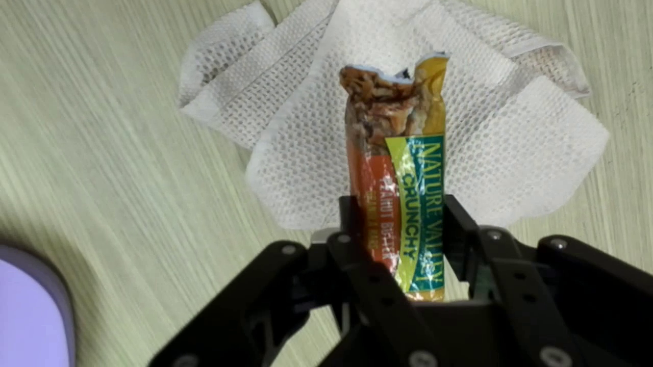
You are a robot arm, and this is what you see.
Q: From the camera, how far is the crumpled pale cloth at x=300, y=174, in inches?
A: Roughly 10 inches
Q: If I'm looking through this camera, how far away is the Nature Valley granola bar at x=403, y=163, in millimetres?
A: Roughly 144 millimetres
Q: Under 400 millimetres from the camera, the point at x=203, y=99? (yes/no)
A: Yes
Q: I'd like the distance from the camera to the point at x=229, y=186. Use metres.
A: Roughly 0.28 metres
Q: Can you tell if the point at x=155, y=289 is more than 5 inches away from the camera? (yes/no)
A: Yes
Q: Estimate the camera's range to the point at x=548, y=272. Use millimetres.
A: Roughly 120 millimetres
